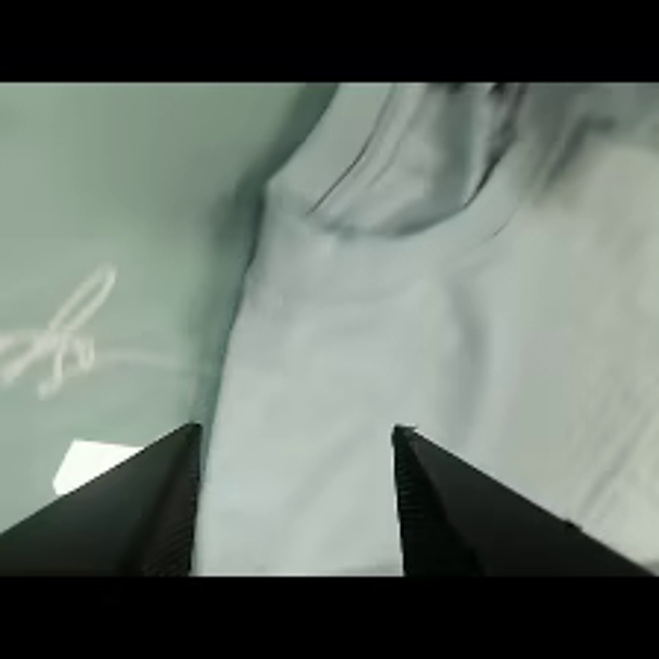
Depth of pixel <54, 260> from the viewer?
About 8.0 in.
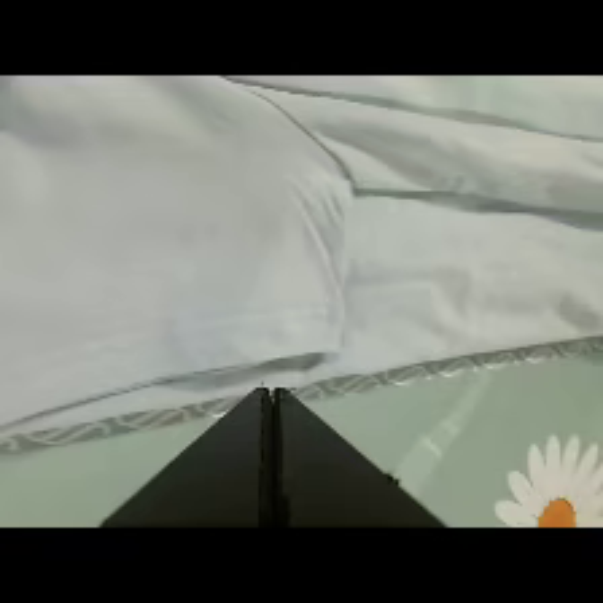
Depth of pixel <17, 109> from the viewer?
About 9.5 in.
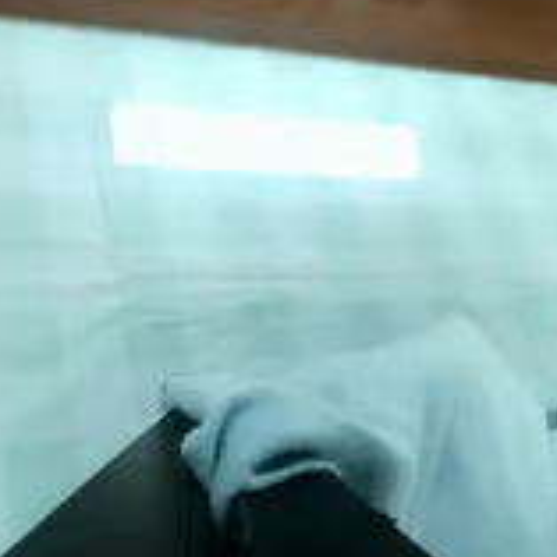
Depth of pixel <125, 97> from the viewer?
About 22.8 in.
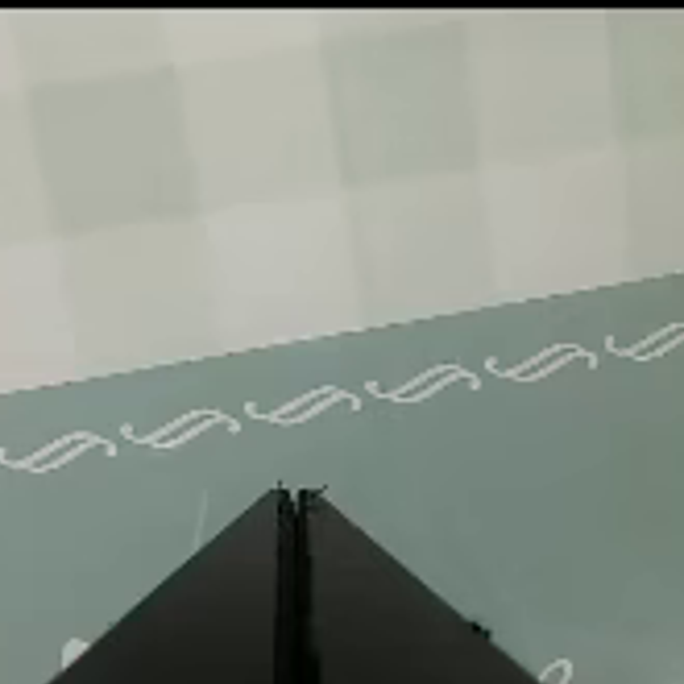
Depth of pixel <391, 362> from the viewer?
About 11.2 in.
